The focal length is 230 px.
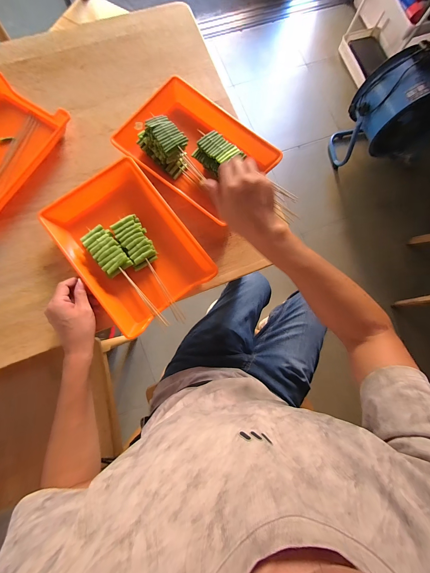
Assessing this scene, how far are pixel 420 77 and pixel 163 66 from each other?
2.986 feet

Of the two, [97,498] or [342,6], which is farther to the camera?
[342,6]

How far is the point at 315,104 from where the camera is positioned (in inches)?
47.61

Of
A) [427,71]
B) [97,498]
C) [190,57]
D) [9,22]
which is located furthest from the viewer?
[9,22]

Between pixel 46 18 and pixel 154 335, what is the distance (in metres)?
1.764

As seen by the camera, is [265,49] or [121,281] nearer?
[121,281]

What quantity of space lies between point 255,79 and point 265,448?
1684 mm

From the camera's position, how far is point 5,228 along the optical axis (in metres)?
0.441

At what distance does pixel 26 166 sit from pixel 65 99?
17.3 cm

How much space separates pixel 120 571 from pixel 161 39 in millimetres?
846

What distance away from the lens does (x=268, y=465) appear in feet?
0.732

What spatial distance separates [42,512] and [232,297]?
528mm

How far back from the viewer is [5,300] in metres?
0.434

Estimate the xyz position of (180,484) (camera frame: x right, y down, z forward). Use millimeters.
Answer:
(-33, 186, 220)

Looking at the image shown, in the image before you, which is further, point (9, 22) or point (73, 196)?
point (9, 22)

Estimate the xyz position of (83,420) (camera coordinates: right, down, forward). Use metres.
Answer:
(-0.207, 0.212, 0.370)

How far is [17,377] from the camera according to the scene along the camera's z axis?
28.81 inches

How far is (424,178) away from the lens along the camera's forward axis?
1.015 m

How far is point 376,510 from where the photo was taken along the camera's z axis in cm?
19.1

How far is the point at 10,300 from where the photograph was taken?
1.426 feet

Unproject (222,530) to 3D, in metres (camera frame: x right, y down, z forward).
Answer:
(0.006, 0.188, 0.180)

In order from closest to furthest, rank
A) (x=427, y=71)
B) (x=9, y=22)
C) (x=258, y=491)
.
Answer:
(x=258, y=491)
(x=427, y=71)
(x=9, y=22)

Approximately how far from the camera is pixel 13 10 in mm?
1172
